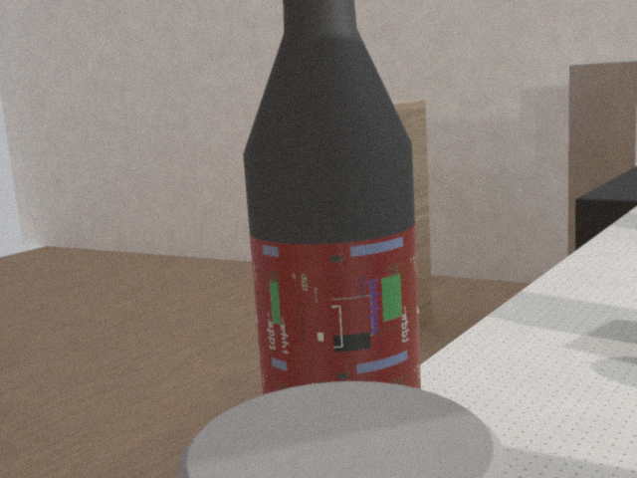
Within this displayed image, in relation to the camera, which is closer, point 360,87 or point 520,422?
point 360,87

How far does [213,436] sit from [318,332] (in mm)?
161

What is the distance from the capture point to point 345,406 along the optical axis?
6.32 inches

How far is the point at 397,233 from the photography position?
31.3cm

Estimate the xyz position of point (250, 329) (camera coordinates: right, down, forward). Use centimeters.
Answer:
(-27.8, 36.7, 300.1)

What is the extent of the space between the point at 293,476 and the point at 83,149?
479.4cm

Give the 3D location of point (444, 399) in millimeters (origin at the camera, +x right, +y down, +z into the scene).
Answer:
(28, 35, 161)

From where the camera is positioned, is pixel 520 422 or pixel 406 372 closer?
pixel 406 372

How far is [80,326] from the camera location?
3185 mm

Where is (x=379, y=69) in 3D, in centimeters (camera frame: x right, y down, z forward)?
(29.5, -81.9, 355.4)

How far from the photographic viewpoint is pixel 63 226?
4891 millimetres

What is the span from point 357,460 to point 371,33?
355.9cm

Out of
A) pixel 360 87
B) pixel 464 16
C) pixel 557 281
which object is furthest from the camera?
pixel 464 16

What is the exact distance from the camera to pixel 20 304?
3.59 m

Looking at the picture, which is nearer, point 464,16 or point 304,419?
point 304,419

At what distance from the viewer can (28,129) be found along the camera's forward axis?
4862mm

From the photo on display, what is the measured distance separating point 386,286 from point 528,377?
259 millimetres

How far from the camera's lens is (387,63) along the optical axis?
3.53 metres

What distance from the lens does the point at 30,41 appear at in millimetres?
4682

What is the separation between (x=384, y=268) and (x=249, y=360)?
7.853 feet

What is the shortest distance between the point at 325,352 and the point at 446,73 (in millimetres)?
3243

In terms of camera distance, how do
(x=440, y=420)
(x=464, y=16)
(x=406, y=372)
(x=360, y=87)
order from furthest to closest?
(x=464, y=16)
(x=406, y=372)
(x=360, y=87)
(x=440, y=420)

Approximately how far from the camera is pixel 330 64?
30.3 cm
